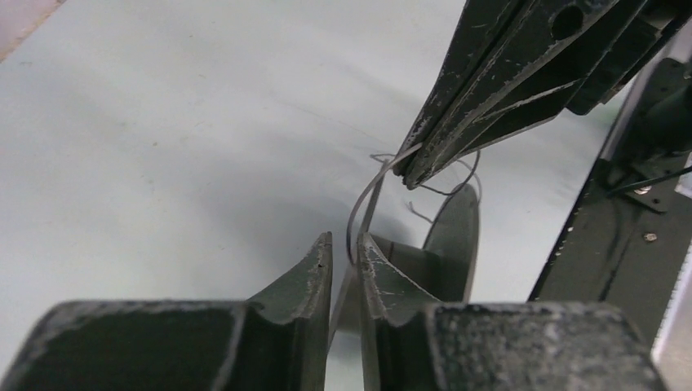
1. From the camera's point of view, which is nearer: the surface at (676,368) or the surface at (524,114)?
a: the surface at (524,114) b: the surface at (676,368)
a
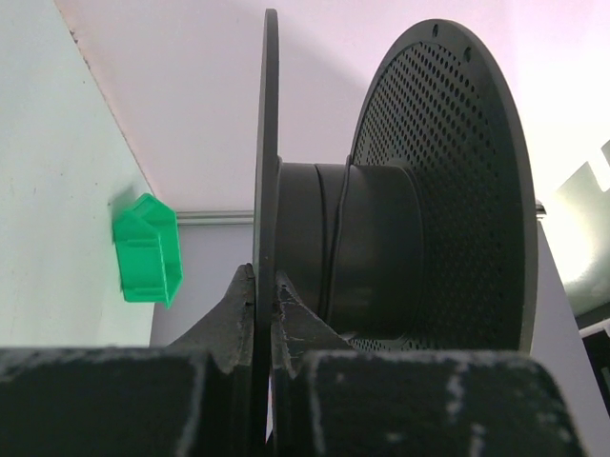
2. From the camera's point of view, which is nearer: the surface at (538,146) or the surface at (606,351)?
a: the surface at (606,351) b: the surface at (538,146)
b
